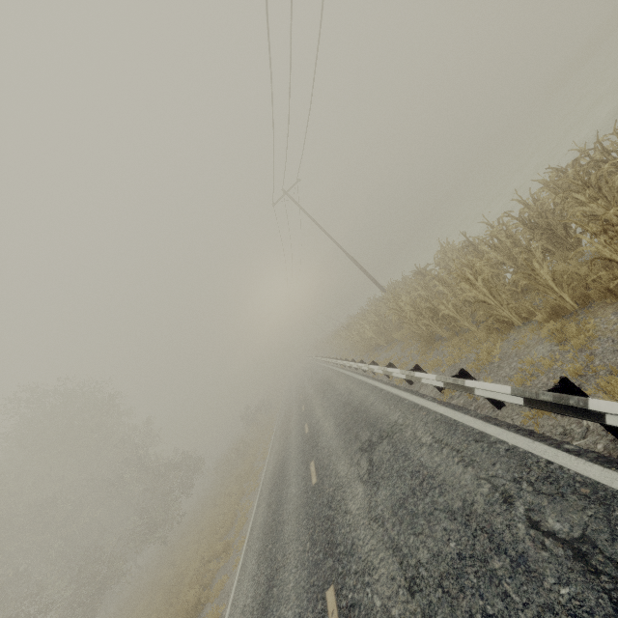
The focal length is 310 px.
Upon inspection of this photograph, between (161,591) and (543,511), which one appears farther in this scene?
(161,591)

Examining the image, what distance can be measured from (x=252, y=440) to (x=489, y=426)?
102ft

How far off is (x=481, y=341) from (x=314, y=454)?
7.11 meters

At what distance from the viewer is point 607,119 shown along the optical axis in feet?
46.3

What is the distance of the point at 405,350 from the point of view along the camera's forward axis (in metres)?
12.5

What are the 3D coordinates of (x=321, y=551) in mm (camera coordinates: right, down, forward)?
(238, 4795, 6102)

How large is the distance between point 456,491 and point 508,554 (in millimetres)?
1237

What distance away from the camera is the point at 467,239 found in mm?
10484

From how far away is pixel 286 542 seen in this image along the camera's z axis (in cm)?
781

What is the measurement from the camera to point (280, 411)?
3384 centimetres

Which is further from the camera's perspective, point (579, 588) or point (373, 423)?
point (373, 423)

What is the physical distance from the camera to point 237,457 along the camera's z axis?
32.8 metres

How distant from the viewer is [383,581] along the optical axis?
4246 mm

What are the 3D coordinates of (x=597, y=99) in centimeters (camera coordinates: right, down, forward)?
(1887, -1369, 2023)

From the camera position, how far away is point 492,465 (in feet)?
14.0

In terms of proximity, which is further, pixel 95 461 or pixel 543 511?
pixel 95 461

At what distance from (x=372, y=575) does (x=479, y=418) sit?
296 centimetres

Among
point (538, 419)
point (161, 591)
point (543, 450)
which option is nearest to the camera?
point (543, 450)

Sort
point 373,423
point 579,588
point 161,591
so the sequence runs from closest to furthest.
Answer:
1. point 579,588
2. point 373,423
3. point 161,591

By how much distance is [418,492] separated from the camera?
506 centimetres

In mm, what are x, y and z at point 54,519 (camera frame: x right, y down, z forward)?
(-19068, 15739, 23156)
